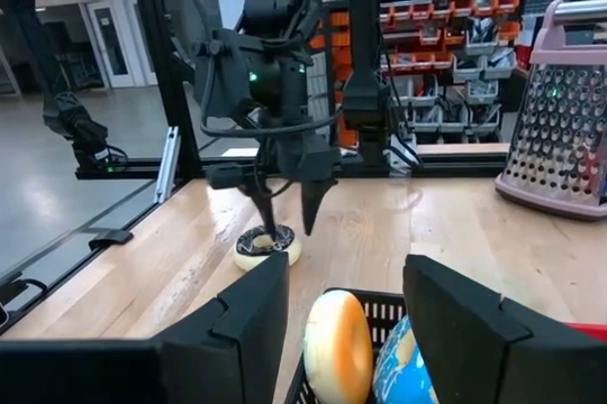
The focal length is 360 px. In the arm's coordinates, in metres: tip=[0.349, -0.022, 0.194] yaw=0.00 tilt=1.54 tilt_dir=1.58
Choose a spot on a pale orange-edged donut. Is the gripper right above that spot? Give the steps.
Pale orange-edged donut: at (336, 338)
Where the gripper would land: below the picture
Gap right in the picture ≈ 0.000 m
Gap up in the picture ≈ 0.102 m
Picture right, in the arm's axes = (cos(yaw), sin(yaw)) = (cos(0.00), sin(0.00)) = (1.000, 0.000)
Picture up, in the arm's axes = (-sin(yaw), cos(yaw)) = (0.000, 1.000)
Move = gap right · picture right + gap up · picture up = 0.000 · (1.000, 0.000) + 0.102 · (0.000, 1.000) = (0.000, 0.102) m
Target = tip + move = (0.349, -0.022) + (0.000, 0.102) = (0.349, 0.080) m
Distance to move = √(0.000² + 0.102²) = 0.102 m
Lined up (within 0.02 m)? 0.102 ≥ 0.02, so no
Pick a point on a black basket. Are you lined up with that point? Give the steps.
Black basket: at (383, 304)
Where the gripper would land: below the picture
Gap right in the picture ≈ 0.043 m
Gap up in the picture ≈ 0.157 m
Picture right, in the arm's axes = (cos(yaw), sin(yaw)) = (cos(0.00), sin(0.00)) = (1.000, 0.000)
Picture up, in the arm's axes = (-sin(yaw), cos(yaw)) = (0.000, 1.000)
Move = gap right · picture right + gap up · picture up = 0.043 · (1.000, 0.000) + 0.157 · (0.000, 1.000) = (0.043, 0.157) m
Target = tip + move = (0.349, -0.022) + (0.043, 0.157) = (0.392, 0.135) m
Distance to move = √(0.043² + 0.157²) = 0.163 m
Lined up (within 0.02 m)? 0.163 ≥ 0.02, so no
